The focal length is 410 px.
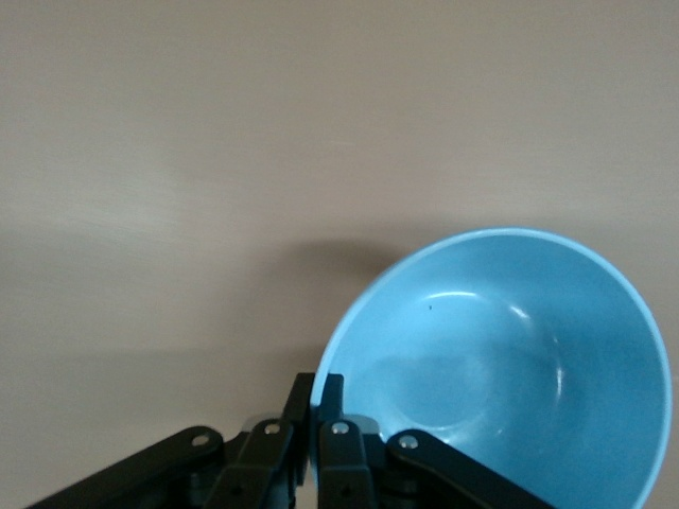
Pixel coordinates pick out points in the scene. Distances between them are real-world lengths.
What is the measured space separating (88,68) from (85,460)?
7.78 inches

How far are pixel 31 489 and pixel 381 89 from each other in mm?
272

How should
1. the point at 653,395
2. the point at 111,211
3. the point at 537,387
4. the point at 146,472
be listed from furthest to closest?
the point at 111,211
the point at 537,387
the point at 653,395
the point at 146,472

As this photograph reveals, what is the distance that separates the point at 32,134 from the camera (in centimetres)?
19.9

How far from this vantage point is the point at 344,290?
0.715 feet

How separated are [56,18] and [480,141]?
0.219 m

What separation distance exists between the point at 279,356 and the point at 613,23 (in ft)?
0.840

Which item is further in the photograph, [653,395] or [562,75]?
[562,75]

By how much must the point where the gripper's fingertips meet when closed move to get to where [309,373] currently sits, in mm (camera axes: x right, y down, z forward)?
(-3, -16, 0)

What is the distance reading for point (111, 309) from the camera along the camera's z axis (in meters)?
0.206

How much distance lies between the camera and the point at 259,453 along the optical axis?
107 millimetres

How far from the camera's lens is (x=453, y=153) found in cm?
21.9

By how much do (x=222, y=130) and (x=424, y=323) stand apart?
0.137 m

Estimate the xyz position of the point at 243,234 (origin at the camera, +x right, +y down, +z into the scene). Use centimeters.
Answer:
(-5.1, -1.2, 21.1)

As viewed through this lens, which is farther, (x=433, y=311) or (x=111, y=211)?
(x=111, y=211)

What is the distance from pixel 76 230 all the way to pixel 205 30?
119 millimetres

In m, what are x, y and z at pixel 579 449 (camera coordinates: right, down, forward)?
(0.097, 0.078, 0.167)

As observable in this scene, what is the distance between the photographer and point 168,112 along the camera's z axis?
0.670 feet

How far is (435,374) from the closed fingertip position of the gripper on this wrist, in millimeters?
57

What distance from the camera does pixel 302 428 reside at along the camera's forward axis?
0.130 metres

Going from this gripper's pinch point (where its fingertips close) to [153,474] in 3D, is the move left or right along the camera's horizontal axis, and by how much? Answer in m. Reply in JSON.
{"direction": "left", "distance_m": 0.036}

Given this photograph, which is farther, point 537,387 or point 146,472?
point 537,387

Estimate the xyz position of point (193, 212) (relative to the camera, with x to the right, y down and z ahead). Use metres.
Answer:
(-0.076, -0.024, 0.208)

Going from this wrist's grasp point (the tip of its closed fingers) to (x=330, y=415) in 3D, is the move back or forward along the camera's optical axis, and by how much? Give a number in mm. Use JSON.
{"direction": "back", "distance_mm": 34}

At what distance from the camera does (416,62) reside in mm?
214

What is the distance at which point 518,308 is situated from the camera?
18.0cm

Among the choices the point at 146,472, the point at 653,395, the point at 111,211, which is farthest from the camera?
the point at 111,211
